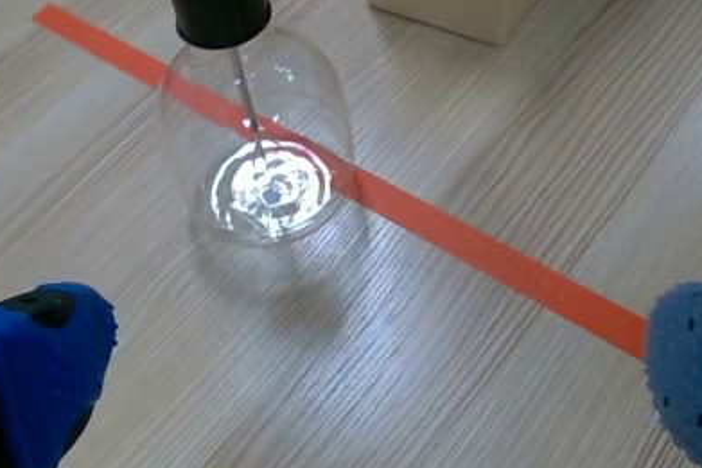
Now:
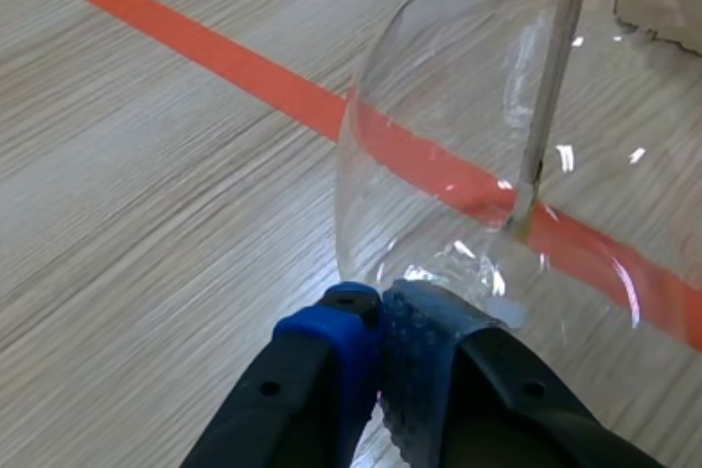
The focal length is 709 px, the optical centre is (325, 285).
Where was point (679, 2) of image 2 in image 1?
out of view
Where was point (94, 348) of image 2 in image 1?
[63, 236]
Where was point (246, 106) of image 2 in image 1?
[139, 89]
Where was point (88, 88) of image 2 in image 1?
[42, 85]
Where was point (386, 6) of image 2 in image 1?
hidden
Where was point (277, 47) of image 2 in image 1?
[157, 46]
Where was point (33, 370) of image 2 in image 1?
[33, 250]
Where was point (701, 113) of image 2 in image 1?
[399, 69]
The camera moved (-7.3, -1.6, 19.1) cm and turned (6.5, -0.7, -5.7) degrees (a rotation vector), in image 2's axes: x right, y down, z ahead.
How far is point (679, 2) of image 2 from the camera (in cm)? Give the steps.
In image 1: out of view, so can't triangulate
Estimated depth ≈ 26.8 cm
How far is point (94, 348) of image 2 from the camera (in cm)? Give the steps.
In image 1: (63, 236)
Lens distortion: small
Corrected for the turn = (63, 236) rotated by (-6.5, 0.7, 5.7) degrees = (76, 291)
Shift in y = 291 − 348 = -57 px
Pixels from centre = 291 − 285 = 6 px
Depth = (focal length × move down − pixels from centre × move ahead) ÷ shift = (709 × (-1.6) − 6 × 19.1) ÷ (-57) = (-1134.4 − 114.6) ÷ (-57) = -1249 ÷ (-57) = 21.9 cm
